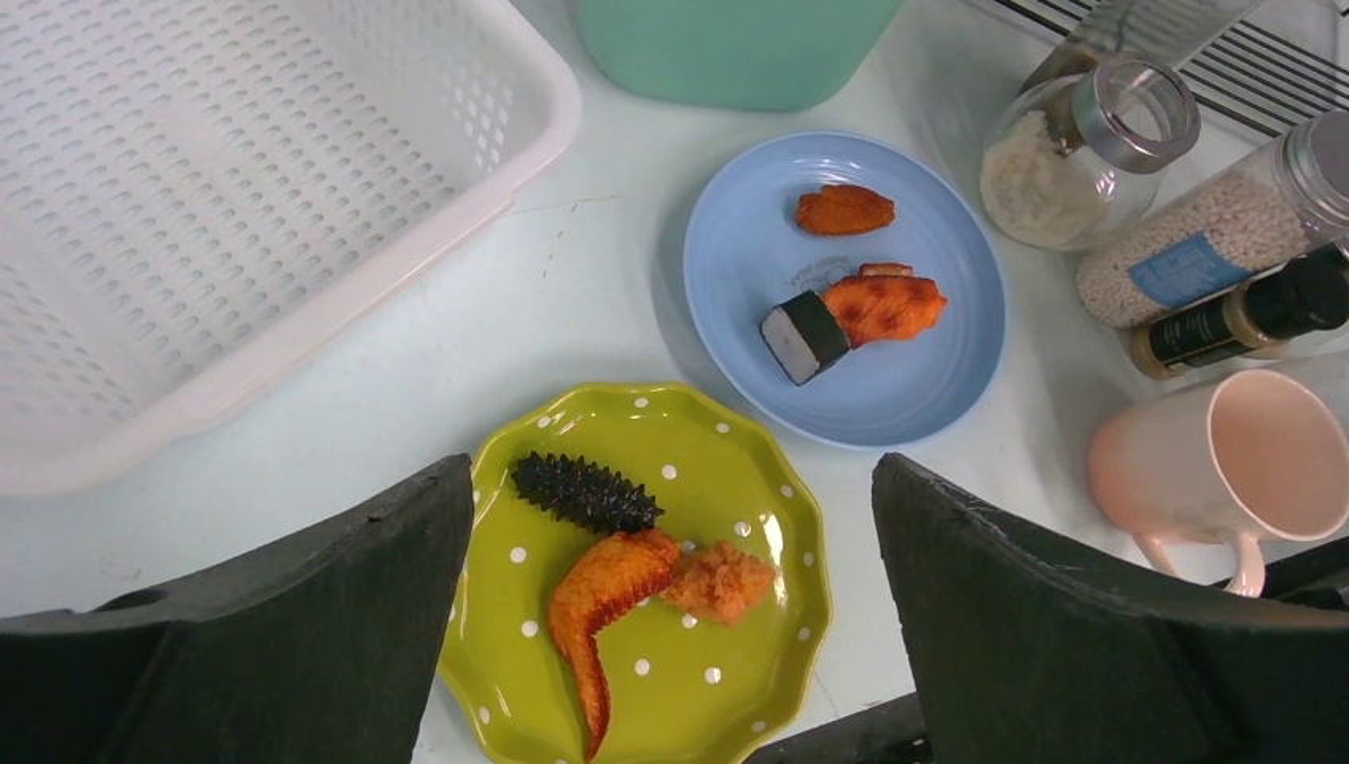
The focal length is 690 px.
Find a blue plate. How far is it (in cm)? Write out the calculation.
Location: (896, 389)
Opposite edges: (724, 167), (966, 409)
Apparent size = sqrt((966 - 724)^2 + (409 - 167)^2) = 342 px
Real size: about 19.7 cm
Depth = focal length * real size / apparent size = 690 * 19.7 / 342 = 39.7 cm
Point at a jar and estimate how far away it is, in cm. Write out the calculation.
Location: (1267, 210)
Opposite edges: (1203, 184), (1249, 276)
Apparent size = sqrt((1249 - 1203)^2 + (276 - 184)^2) = 103 px
Real size: about 5.6 cm
Depth = focal length * real size / apparent size = 690 * 5.6 / 103 = 37.5 cm
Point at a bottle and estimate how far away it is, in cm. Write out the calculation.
Location: (1290, 303)
Opposite edges: (1231, 290), (1249, 351)
Apparent size = sqrt((1249 - 1231)^2 + (351 - 290)^2) = 64 px
Real size: about 3.6 cm
Depth = focal length * real size / apparent size = 690 * 3.6 / 64 = 38.8 cm
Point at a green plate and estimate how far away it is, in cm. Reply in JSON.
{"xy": [710, 680], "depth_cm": 33.2}
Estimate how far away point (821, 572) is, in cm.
34.5
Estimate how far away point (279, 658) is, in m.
0.078
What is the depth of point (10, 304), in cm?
30.5
